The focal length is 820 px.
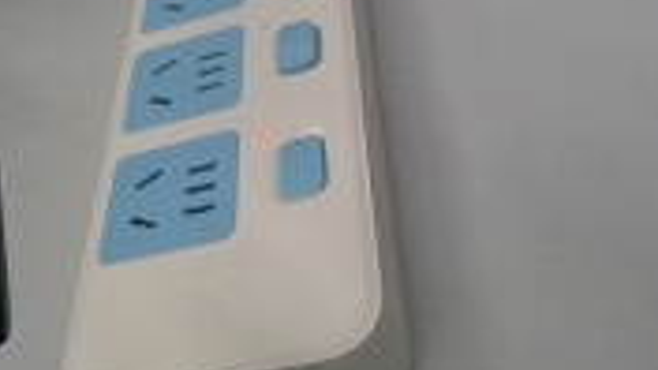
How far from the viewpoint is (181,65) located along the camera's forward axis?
0.23 m

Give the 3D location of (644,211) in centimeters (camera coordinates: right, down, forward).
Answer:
(7.2, 0.6, 18.9)

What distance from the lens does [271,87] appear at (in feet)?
0.69

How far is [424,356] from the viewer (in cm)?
18.5

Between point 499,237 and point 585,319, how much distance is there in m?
0.03

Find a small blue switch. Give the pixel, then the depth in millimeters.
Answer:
(300, 170), 189 millimeters

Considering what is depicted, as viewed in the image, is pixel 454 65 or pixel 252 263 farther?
pixel 454 65

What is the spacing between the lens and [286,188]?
18.6 cm

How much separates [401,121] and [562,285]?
2.71 inches

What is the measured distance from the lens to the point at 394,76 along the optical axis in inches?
9.55

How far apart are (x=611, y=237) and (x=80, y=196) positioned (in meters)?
0.15

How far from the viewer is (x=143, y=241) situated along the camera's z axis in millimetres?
189

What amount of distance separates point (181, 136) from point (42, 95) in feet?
0.36

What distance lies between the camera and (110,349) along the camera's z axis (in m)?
0.17

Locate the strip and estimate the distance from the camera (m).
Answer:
[241, 170], 0.194 m

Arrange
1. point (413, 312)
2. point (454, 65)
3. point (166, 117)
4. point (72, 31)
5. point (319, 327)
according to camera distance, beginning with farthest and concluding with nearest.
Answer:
point (72, 31) → point (454, 65) → point (166, 117) → point (413, 312) → point (319, 327)

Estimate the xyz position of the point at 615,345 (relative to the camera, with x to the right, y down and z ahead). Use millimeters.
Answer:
(59, 33, 173)

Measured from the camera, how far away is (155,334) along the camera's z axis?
172 millimetres

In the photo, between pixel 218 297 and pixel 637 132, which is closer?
pixel 218 297
